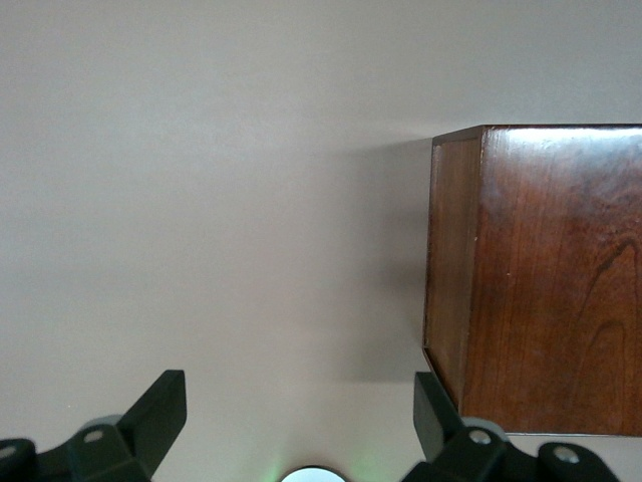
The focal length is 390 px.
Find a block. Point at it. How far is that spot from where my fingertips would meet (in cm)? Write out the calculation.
Where the fingertips would meet: at (299, 392), depth ~ 16.4 cm
Block: at (534, 320), depth ~ 41.6 cm
Ahead = object depth - fingertip depth = 41.6 - 16.4 = 25.2 cm
Right of the fingertips ~ 23.6 cm
Down from the fingertips ~ 1.9 cm
Distance = sqrt(ahead**2 + right**2 + down**2) = sqrt(25.2**2 + 23.6**2 + 1.9**2) = 34.6 cm
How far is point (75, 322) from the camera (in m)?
0.667
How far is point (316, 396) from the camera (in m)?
0.679
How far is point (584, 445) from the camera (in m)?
0.676
